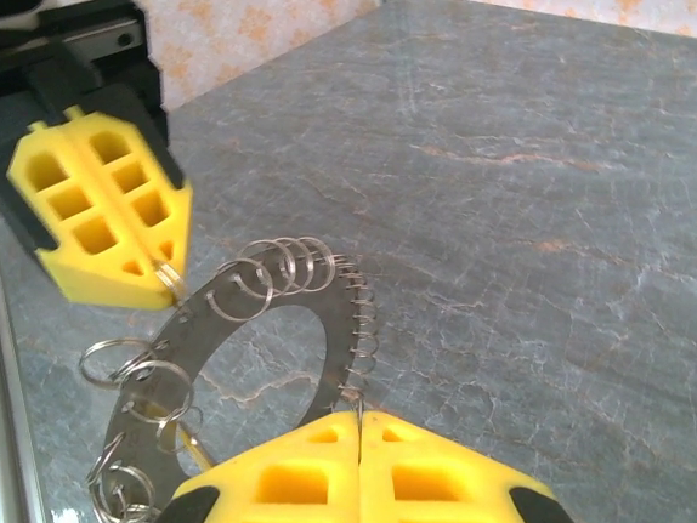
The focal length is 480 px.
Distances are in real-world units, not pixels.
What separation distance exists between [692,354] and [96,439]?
1.208 feet

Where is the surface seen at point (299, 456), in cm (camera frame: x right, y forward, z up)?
(-0.7, 7.3, -3.0)

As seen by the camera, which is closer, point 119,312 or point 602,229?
point 602,229

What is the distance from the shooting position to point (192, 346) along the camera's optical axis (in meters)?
0.170

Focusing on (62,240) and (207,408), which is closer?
(62,240)

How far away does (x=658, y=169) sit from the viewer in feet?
1.197

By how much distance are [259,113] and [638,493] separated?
21.24 inches

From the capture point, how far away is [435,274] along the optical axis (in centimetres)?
34.4

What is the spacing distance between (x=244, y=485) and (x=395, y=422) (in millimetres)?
30

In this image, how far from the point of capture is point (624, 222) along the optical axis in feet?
1.102

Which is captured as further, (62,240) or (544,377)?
(544,377)

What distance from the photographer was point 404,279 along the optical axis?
0.347m

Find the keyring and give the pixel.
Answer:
[332, 357]

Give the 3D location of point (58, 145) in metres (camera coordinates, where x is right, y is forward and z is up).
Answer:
(-0.090, 0.150, 0.036)

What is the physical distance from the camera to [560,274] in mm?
318

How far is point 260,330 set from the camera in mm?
346

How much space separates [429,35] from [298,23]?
258 millimetres

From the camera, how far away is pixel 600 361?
26.9cm
